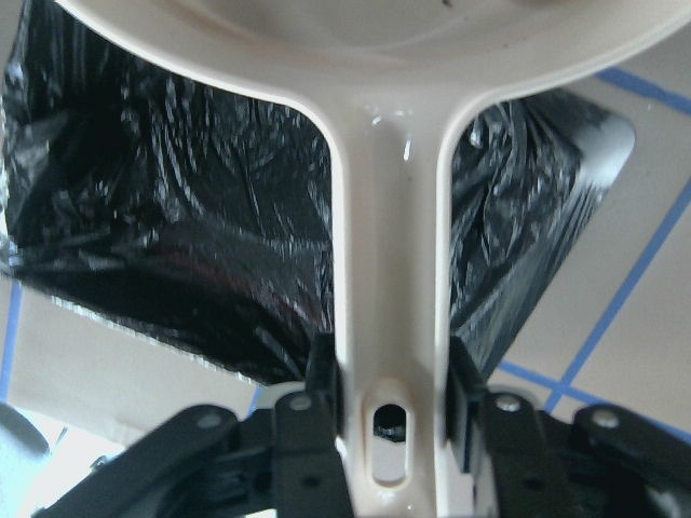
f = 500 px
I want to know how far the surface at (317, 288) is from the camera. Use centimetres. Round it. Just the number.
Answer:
38
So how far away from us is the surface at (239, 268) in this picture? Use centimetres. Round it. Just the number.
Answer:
39
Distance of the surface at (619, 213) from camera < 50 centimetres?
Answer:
Yes.
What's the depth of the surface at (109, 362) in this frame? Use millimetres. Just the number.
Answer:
446
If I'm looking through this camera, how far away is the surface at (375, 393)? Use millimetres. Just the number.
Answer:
140
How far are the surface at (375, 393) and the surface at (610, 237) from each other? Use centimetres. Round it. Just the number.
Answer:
31
